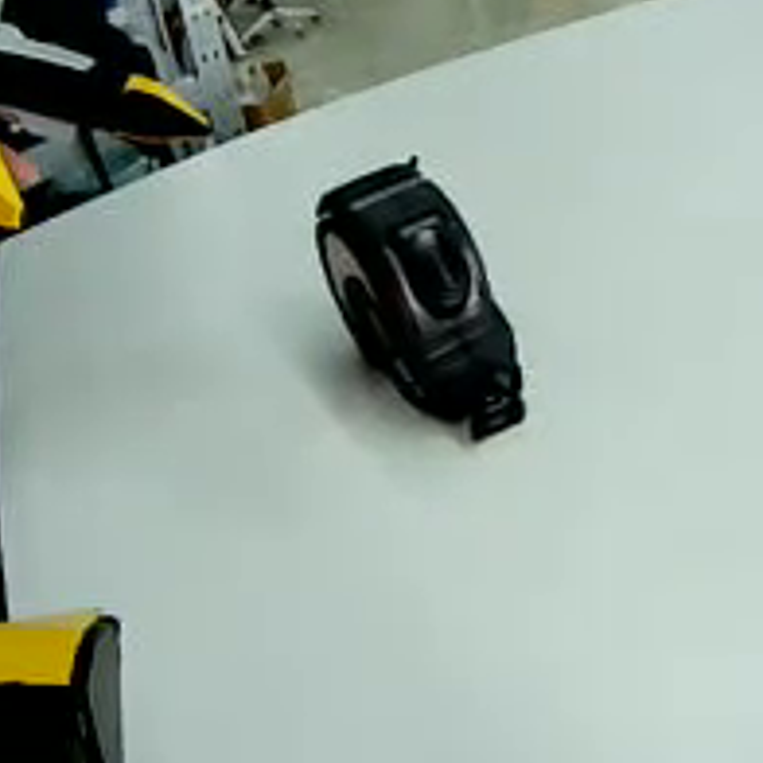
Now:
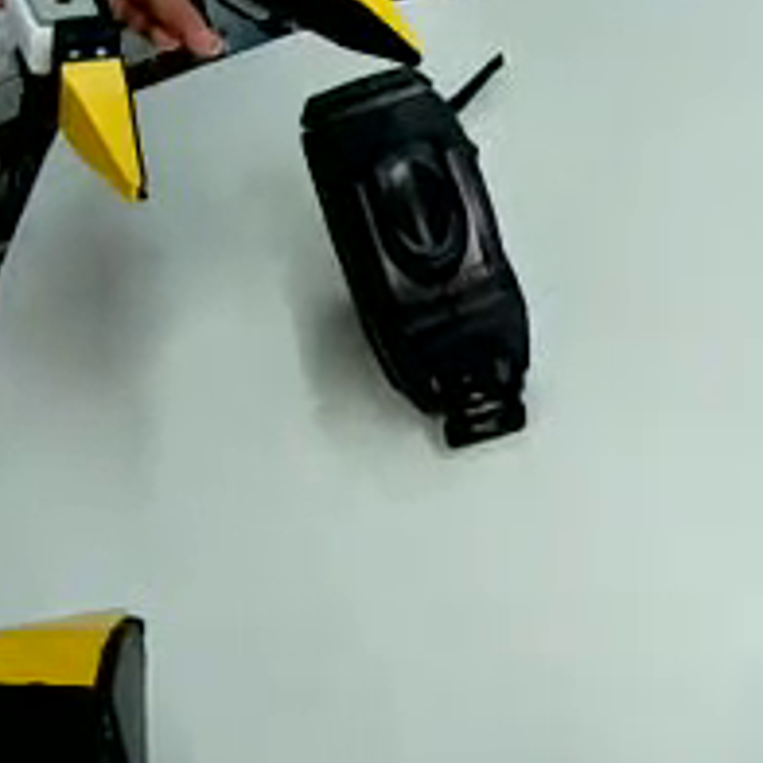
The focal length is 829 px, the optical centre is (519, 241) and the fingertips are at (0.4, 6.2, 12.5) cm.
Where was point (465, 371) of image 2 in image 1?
[479, 382]
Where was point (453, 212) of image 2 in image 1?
[459, 264]
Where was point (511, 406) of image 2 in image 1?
[515, 403]
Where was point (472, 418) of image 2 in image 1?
[489, 415]
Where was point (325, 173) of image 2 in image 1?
[344, 246]
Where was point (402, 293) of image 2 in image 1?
[425, 328]
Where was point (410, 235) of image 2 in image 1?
[435, 283]
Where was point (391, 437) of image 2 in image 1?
[415, 445]
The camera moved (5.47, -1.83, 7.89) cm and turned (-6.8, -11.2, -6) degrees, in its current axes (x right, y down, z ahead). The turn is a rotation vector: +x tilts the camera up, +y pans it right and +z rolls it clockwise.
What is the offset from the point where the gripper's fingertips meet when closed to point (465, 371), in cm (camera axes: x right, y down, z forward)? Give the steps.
Same point in image 1: (479, 382)
Lens distortion: small
Corrected for the turn = (479, 382) rotated by (6.8, 11.2, 6) degrees = (632, 287)
Parallax in x = 632 - 465 = 167 px
Pixels from centre = 632 - 519 = 113 px
Depth = (focal length * move right - pixels from centre * move ahead) / parallax = (829 * 5.47 - 113 * 7.89) / 167 = (4534.63 - 891.57) / 167 = 3643.06 / 167 = 21.8 cm
Right of the camera = (x - centre x) * depth / focal length = (465 - 519) * 21.8 / 829 = -1.4 cm
Down from the camera = (y - centre y) * depth / focal length = (371 - 241) * 21.8 / 829 = 3.4 cm
Offset = (right, down, depth) - fingertips = (-1.4, 3.4, 21.8) - (0.4, 6.2, 12.5) = (-1.8, -2.8, 9.3) cm
Between the fingers? no
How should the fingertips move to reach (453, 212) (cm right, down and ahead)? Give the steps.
Same point in image 1: (459, 264)
Lens distortion: small
Corrected for the turn = (459, 264) rotated by (6.8, 11.2, 6) degrees = (625, 167)
Parallax in x = 625 - 453 = 172 px
Pixels from centre = 625 - 519 = 106 px
Depth = (focal length * move right - pixels from centre * move ahead) / parallax = (829 * 5.47 - 106 * 7.89) / 172 = (4534.63 - 836.34) / 172 = 3698.29 / 172 = 21.5 cm
Right of the camera = (x - centre x) * depth / focal length = (453 - 519) * 21.5 / 829 = -1.7 cm
Down from the camera = (y - centre y) * depth / focal length = (212 - 241) * 21.5 / 829 = -0.8 cm
Offset = (right, down, depth) - fingertips = (-1.7, -0.8, 21.5) - (0.4, 6.2, 12.5) = (-2.1, -7.0, 9.0) cm
Between the fingers? no
